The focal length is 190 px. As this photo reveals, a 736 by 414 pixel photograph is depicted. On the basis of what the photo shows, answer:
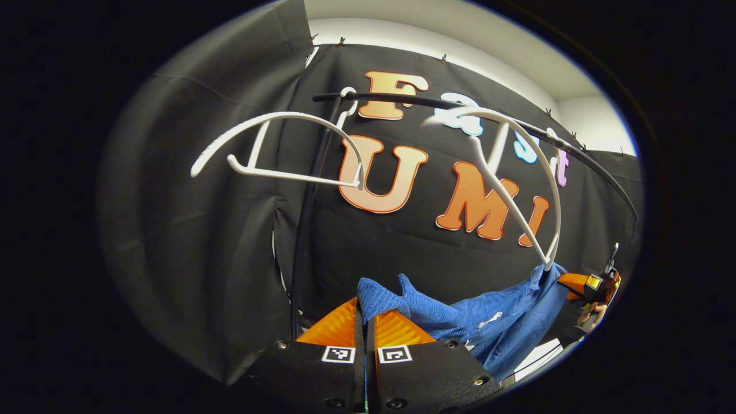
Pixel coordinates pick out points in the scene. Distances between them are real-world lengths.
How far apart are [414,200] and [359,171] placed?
13.82 inches

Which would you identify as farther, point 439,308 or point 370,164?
point 370,164

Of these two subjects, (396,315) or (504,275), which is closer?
(396,315)

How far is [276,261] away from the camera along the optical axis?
0.81m

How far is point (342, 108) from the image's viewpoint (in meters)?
0.27

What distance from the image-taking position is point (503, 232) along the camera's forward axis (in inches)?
27.60

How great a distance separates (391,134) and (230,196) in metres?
0.64

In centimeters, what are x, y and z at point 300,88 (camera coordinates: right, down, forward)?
(-31.9, -65.3, 65.0)

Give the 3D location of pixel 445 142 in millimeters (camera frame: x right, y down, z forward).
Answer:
(319, -312, 660)

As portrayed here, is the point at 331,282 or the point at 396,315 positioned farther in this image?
the point at 331,282

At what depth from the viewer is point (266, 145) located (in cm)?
61.2

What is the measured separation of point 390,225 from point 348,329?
2.165 feet

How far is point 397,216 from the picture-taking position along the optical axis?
724 mm

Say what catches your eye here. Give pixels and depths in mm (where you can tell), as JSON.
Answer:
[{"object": "blue garment", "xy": [489, 328]}, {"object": "black rail", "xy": [426, 100], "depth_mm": 212}]

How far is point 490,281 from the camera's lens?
0.74 m

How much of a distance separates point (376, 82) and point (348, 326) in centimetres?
91.3

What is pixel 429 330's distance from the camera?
12.9 cm

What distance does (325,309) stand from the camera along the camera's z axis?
892 millimetres
